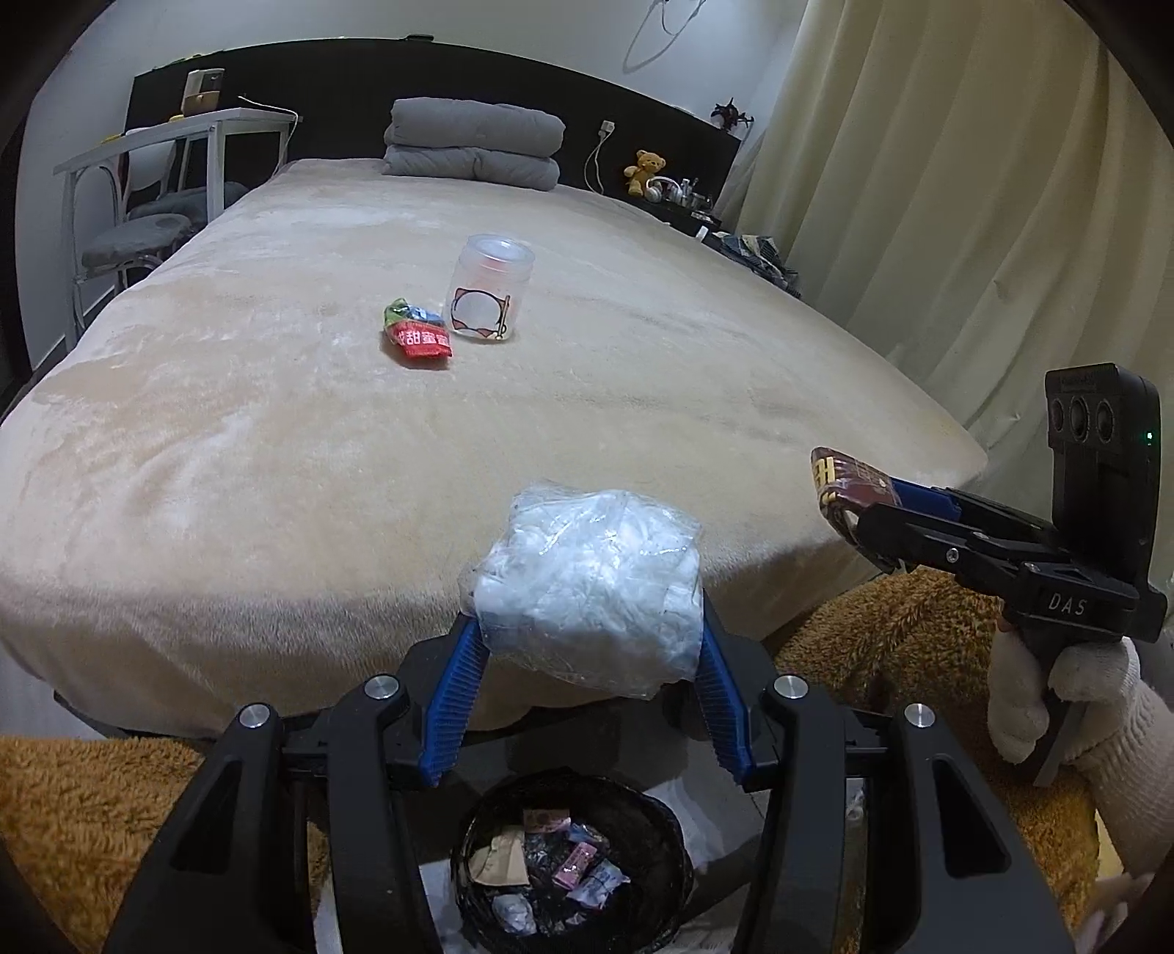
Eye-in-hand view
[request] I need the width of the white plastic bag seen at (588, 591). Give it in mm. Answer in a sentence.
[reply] The white plastic bag seen at (588, 591) is roughly 52 millimeters across.
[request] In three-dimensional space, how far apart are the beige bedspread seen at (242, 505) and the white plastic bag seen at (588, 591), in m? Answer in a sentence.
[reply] A straight line from the beige bedspread seen at (242, 505) to the white plastic bag seen at (588, 591) would be 0.179 meters long.
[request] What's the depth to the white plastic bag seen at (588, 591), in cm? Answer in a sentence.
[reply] The camera is separated from the white plastic bag seen at (588, 591) by 9.3 centimeters.
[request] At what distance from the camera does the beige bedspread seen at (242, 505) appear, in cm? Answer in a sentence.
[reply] Measured from the camera, the beige bedspread seen at (242, 505) is 16.6 centimeters away.
